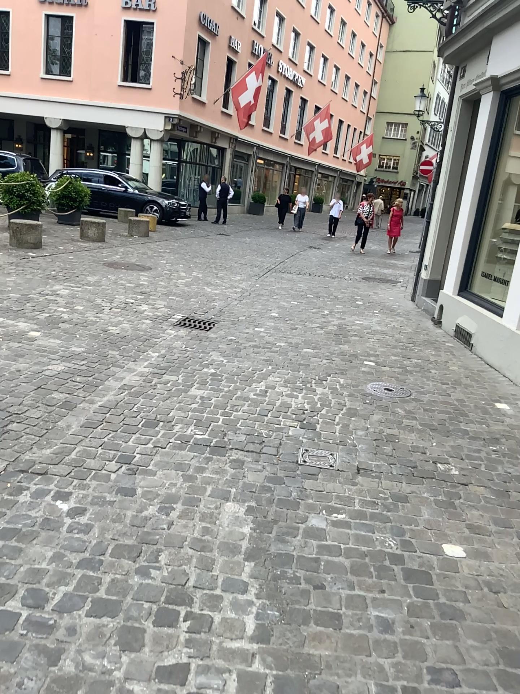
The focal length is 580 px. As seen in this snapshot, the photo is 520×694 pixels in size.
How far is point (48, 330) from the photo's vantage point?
4.89 m

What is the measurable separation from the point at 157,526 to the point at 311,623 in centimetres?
75

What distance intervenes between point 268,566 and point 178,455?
968 millimetres

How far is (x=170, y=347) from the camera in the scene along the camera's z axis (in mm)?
4930

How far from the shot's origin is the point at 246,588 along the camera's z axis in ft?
6.54

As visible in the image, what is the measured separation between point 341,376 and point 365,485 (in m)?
1.81

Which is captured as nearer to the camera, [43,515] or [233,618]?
[233,618]

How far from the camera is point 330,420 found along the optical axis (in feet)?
12.0

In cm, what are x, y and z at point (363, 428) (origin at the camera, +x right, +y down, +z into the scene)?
(65, 55, 357)

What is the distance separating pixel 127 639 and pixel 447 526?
1470 millimetres

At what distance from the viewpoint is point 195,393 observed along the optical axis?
3.89 m

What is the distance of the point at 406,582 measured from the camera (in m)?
2.11

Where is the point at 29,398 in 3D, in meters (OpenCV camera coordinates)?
(-1.37, 0.35, 3.43)

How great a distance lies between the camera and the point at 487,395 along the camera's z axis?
4.50m

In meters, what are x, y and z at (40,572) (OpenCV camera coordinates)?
(-0.74, 0.79, 1.96)

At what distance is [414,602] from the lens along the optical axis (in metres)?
2.01

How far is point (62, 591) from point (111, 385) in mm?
2080

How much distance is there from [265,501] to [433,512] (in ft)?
2.53

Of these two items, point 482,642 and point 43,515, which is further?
point 43,515

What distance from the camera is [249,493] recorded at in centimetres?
264
